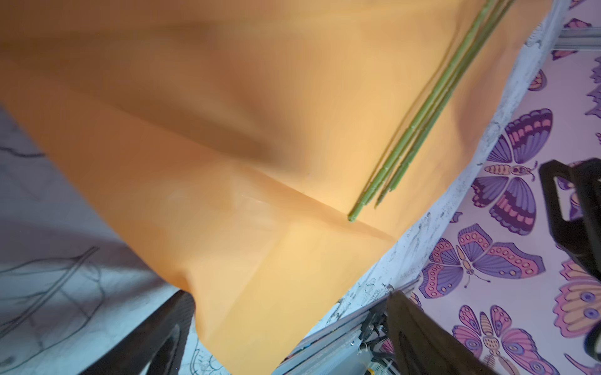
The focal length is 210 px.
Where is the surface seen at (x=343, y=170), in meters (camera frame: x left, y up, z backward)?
(-0.038, 0.008, -0.148)

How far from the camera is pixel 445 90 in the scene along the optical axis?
193 mm

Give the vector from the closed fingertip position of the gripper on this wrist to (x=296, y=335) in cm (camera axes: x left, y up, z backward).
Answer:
(-0.9, -9.6, -12.3)

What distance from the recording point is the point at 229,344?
0.148 m

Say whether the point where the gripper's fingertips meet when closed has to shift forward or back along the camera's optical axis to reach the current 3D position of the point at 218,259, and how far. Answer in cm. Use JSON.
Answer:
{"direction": "forward", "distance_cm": 1.8}

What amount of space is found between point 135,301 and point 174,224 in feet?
0.124

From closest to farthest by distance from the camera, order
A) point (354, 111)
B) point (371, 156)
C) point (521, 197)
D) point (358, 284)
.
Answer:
point (354, 111), point (371, 156), point (358, 284), point (521, 197)

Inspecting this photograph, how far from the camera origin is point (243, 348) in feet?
0.526

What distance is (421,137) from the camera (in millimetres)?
208

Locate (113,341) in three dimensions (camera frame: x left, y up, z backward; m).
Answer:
(0.078, -0.067, -0.094)

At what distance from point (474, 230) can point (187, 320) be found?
813 mm

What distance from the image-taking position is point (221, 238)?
0.109 m

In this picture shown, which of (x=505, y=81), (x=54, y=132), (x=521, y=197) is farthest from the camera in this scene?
(x=521, y=197)

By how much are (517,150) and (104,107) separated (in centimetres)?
89.2

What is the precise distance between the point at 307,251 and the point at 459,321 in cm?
74.6

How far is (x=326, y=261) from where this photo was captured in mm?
193

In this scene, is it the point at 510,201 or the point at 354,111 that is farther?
the point at 510,201

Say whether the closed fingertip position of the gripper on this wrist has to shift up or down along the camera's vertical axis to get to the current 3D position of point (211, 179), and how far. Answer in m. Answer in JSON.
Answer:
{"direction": "up", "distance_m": 0.052}

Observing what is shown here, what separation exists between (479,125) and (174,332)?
0.504 meters

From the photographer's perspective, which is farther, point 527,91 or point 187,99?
point 527,91

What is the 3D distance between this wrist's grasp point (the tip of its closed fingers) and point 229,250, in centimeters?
4.1

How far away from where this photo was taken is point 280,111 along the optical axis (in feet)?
0.320

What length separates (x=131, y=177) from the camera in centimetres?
7.3

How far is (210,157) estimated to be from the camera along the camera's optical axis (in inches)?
3.43

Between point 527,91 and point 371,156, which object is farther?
point 527,91

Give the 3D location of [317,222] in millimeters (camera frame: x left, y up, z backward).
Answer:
(-21, -27, -154)

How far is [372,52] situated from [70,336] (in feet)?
0.605
